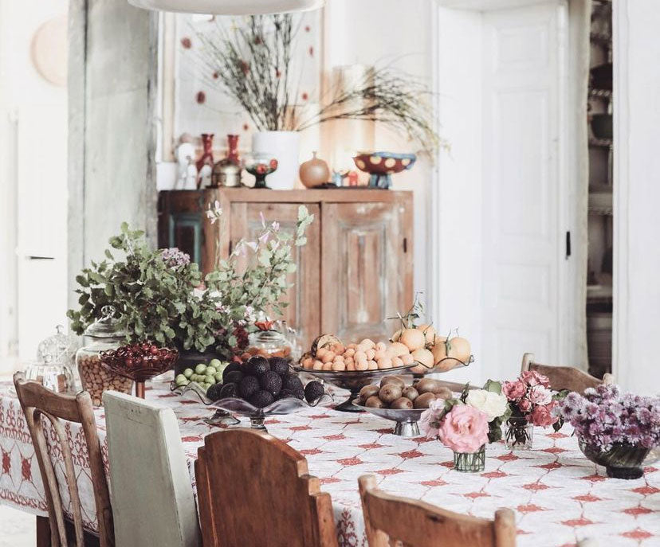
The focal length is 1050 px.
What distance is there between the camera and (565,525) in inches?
75.6

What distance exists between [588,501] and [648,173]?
2.89m

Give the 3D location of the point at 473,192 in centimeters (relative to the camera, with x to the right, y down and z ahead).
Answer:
(80, -45, 580)

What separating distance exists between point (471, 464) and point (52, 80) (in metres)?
6.00

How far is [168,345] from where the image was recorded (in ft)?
10.4

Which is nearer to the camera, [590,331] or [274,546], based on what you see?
[274,546]

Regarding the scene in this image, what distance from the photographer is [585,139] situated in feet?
17.5

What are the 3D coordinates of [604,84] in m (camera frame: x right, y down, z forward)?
(1.57, -1.08, 5.97)

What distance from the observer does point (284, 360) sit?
8.98 feet

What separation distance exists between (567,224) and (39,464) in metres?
3.41

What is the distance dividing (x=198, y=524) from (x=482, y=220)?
382cm

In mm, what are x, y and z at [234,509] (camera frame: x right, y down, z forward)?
(-188, 467, 2066)

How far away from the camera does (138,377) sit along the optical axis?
9.59ft

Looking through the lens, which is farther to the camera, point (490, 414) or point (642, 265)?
point (642, 265)

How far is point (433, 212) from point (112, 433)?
11.6 feet

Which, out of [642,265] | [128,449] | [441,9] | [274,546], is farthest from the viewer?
[441,9]

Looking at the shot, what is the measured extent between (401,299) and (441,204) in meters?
0.57

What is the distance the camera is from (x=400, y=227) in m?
5.61

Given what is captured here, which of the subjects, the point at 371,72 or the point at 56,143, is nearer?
the point at 371,72

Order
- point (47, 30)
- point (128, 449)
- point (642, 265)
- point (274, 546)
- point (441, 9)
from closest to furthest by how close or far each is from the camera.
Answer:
point (274, 546), point (128, 449), point (642, 265), point (441, 9), point (47, 30)

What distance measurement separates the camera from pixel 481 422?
2238 mm

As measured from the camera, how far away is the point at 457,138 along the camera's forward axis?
573 centimetres

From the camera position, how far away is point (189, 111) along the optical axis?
581 cm
